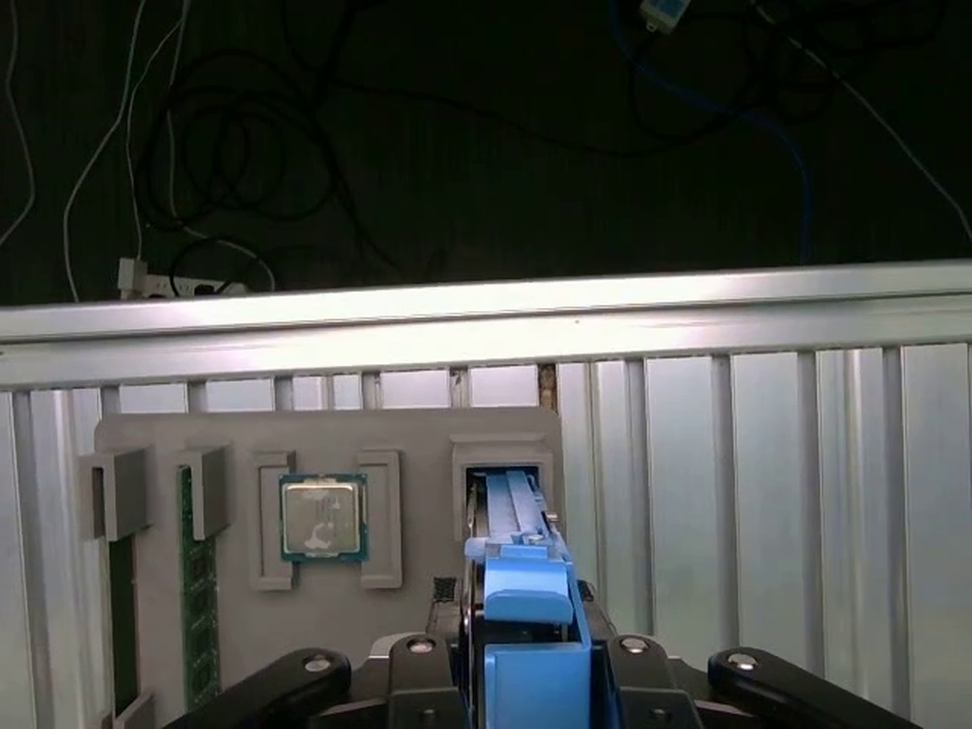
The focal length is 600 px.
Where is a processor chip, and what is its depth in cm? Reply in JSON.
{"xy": [322, 508], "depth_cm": 25.2}
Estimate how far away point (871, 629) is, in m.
0.28
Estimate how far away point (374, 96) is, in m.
1.08
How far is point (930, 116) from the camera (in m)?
1.10
